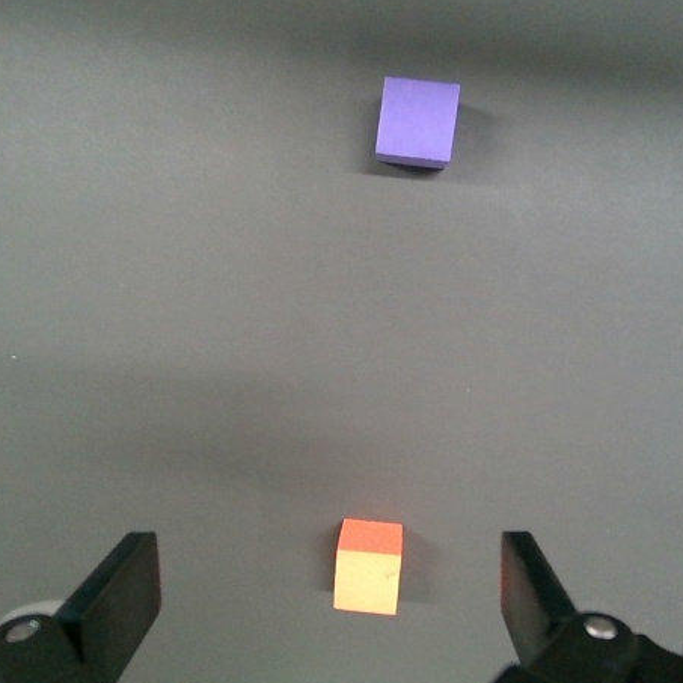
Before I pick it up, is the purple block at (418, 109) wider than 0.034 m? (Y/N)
Y
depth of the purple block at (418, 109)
0.47 m
